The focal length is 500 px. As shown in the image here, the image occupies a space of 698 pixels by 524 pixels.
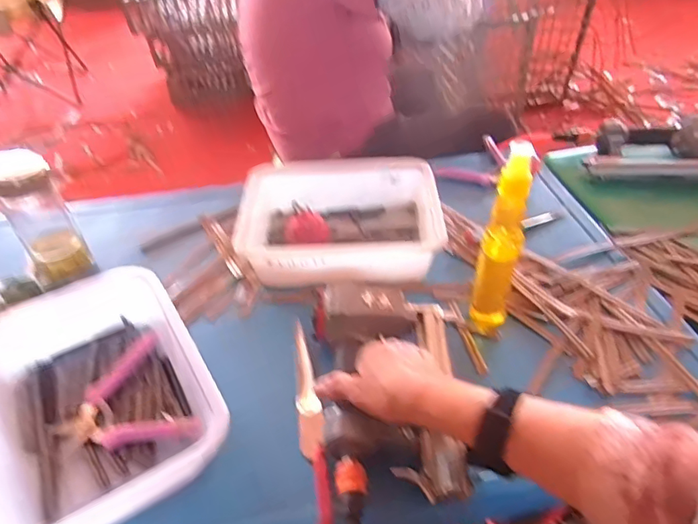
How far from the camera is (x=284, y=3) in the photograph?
88.9 cm

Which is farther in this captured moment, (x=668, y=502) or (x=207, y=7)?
(x=207, y=7)

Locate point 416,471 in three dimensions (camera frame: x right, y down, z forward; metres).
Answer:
(0.061, 0.190, 0.454)

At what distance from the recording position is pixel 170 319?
549 mm

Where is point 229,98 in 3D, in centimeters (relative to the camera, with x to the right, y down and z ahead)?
(-49.6, -68.0, 208.2)

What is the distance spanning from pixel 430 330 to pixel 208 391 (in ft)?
0.807

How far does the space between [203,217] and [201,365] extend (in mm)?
332

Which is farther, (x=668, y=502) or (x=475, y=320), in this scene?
(x=475, y=320)

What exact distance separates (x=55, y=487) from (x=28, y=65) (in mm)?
2276

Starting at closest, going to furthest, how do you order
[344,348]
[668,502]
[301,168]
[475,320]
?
[668,502] → [344,348] → [475,320] → [301,168]

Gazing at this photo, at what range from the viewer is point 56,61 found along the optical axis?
7.482ft

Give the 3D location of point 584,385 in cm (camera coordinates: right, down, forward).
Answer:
(25.6, 13.4, 54.3)

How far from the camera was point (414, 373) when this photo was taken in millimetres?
432

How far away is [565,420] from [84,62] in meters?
2.445

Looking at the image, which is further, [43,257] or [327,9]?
[327,9]

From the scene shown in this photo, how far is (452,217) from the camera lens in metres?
0.751

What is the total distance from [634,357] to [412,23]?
63.4 centimetres

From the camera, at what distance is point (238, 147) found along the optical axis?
1.781 meters

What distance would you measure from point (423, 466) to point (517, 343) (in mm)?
213

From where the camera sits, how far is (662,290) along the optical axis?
648 millimetres

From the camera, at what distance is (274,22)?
91.3 cm

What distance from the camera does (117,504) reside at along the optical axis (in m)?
0.451

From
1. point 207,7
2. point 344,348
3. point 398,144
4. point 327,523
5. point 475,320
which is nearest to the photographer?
point 327,523
